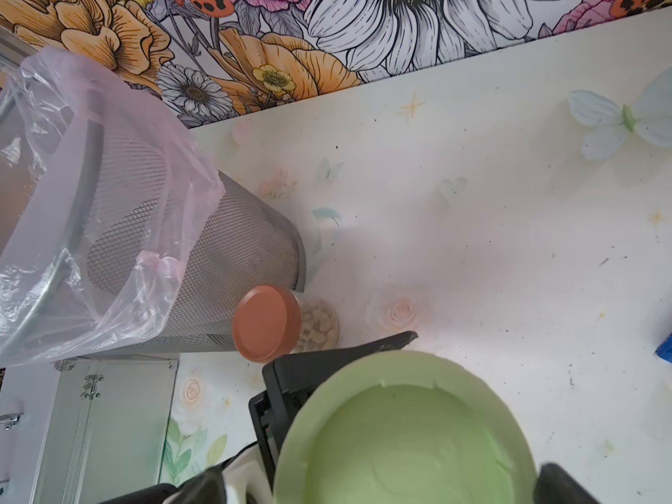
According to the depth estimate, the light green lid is 10 cm from the camera.
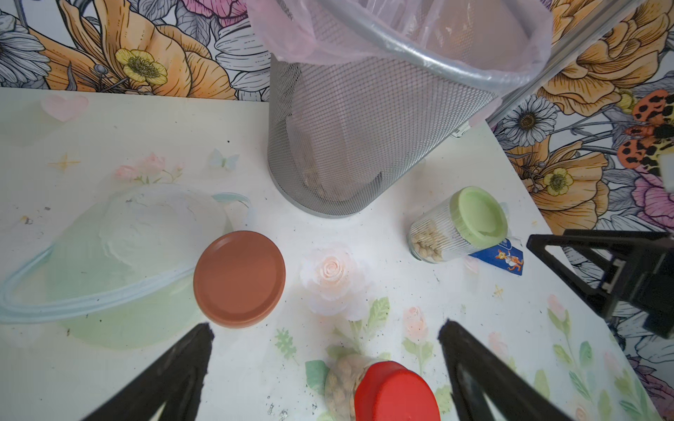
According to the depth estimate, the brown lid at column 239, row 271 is 22 cm from the camera.
